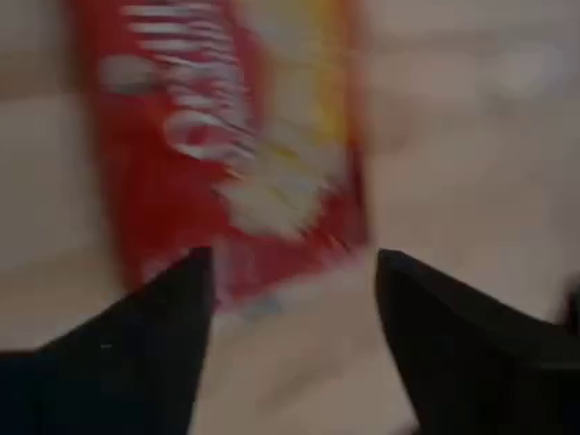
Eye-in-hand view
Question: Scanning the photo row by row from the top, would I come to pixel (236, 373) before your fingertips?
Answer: No.

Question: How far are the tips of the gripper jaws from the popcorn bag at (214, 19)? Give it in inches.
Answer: Roughly 4 in.

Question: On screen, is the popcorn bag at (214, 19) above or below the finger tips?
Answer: Above.

